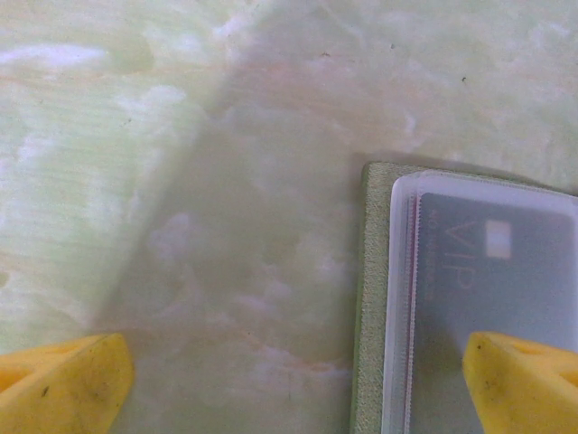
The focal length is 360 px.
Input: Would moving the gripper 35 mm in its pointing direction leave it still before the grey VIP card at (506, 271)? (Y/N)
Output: N.
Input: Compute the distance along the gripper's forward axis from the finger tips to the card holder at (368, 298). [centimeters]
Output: Looks like 0.9 cm.
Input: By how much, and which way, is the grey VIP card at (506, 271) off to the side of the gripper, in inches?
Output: About 2.5 in to the right.
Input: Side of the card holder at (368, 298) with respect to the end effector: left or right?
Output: The answer is right.
